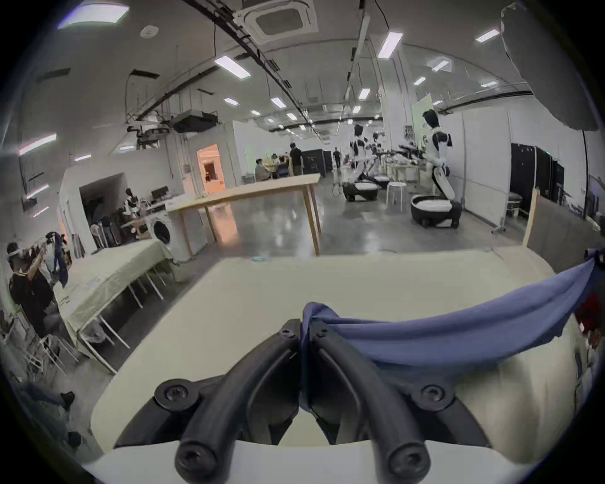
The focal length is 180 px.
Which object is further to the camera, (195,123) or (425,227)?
(195,123)

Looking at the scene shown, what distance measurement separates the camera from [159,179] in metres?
4.942

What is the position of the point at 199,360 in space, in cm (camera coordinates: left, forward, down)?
(29.6, 38.6, 33.7)

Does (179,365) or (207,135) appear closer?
(179,365)

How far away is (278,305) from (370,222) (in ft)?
6.315

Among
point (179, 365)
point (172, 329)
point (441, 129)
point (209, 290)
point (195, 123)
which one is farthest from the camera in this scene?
point (195, 123)

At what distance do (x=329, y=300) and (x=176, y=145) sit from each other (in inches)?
311.72

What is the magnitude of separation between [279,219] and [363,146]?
207.8 centimetres

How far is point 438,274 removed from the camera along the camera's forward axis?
53.6 cm

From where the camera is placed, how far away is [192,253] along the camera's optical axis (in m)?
2.099

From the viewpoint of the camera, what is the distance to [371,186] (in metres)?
3.079

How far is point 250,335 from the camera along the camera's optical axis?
464mm

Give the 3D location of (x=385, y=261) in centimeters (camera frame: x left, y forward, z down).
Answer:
(-33.5, 67.5, 7.7)

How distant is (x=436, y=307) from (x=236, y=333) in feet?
1.997

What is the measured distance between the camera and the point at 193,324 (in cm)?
51.5

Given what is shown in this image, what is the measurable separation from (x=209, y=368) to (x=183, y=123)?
7115 millimetres

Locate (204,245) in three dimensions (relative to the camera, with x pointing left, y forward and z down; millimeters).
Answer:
(1437, 2375, 42)

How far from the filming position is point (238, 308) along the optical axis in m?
0.572

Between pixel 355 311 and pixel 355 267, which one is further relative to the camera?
pixel 355 267

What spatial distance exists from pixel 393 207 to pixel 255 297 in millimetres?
2633

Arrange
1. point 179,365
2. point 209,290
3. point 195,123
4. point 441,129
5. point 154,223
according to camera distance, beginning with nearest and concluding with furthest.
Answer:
point 179,365
point 209,290
point 441,129
point 154,223
point 195,123

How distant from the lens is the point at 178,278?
5.137 ft

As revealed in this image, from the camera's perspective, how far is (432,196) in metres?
1.853
